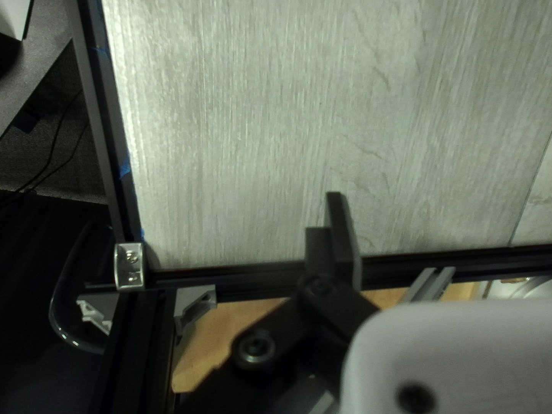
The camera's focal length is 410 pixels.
Compare the spot at pixel 111,348 with the spot at pixel 66,211: which one is closer to the camera?

spot at pixel 111,348

How far apart, point to point, are the spot at pixel 66,211 and the spot at pixel 485,342, in cm?

120.7

What's the distance to the spot at pixel 478,316 from the camera position, in cm?

7.8

camera-to-spot at pixel 378,245 minus camera-to-spot at pixel 286,170, in cm?

4.6

Say the depth of the spot at pixel 485,342. (in cm)

7.3

